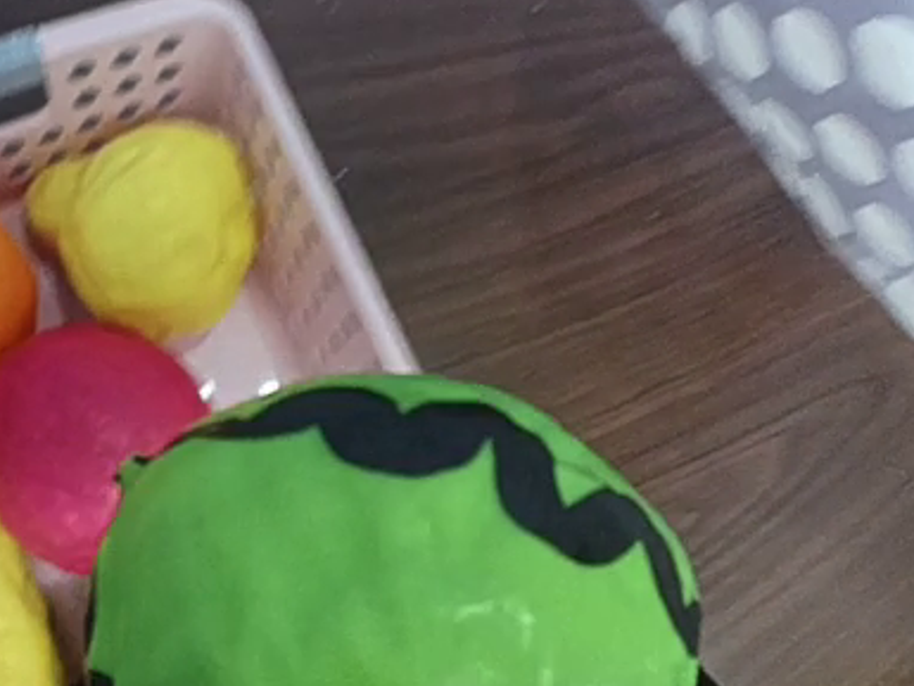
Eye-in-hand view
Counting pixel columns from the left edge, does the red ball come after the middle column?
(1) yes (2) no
2
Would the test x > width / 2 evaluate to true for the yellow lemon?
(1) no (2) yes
1
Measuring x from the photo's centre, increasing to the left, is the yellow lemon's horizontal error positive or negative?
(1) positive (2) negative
1
